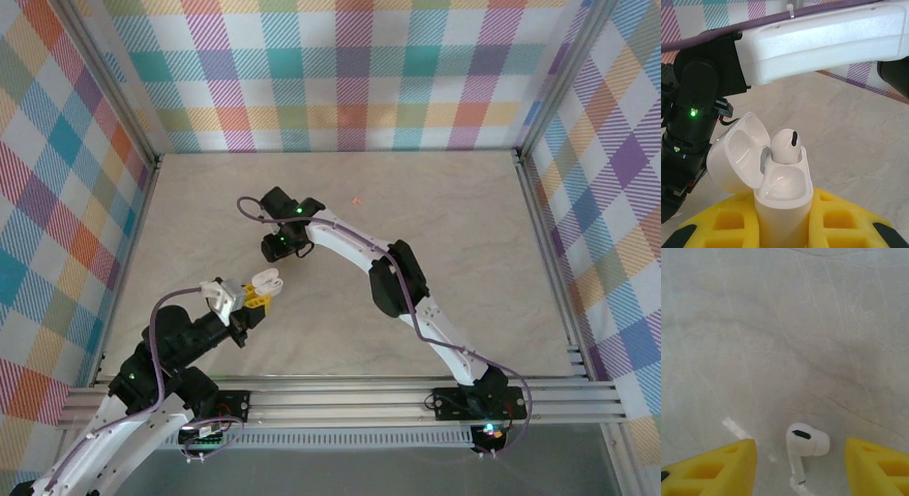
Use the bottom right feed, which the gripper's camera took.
Q: Need the left-right offset of the white earbud at column 806, row 442 wrt the fingertips.
A: Right by 4 millimetres
Q: What is the depth gap between the gripper fingertips and the white earbud at column 806, row 442, along the approach direction only?
A: About 8 millimetres
